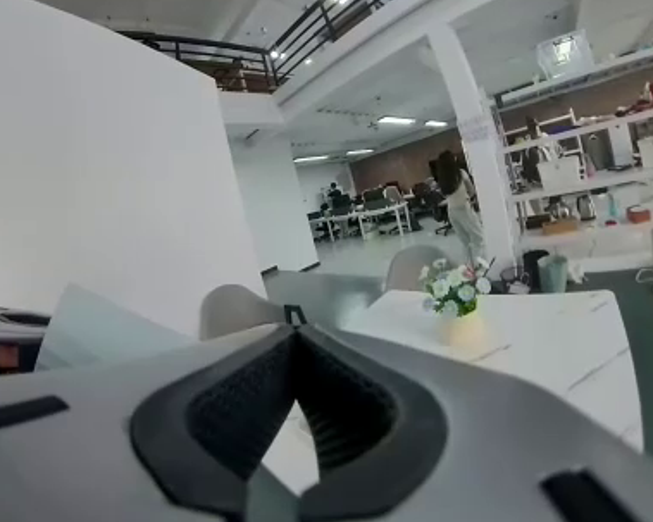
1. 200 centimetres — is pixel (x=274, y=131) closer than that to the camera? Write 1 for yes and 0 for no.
0
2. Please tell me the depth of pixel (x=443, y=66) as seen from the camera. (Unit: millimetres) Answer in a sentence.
Pixel (x=443, y=66) is at a depth of 1814 millimetres.
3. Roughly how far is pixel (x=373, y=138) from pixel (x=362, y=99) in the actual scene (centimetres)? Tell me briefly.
Straight-line distance, pixel (x=373, y=138) to pixel (x=362, y=99): 210.6 centimetres.
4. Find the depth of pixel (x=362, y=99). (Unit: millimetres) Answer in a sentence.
In camera coordinates, pixel (x=362, y=99) has a depth of 3800 millimetres.
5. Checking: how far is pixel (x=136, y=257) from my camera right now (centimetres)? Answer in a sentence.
From the viewpoint of this photo, pixel (x=136, y=257) is 102.9 centimetres away.
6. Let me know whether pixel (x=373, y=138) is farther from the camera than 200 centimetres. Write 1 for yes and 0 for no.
1
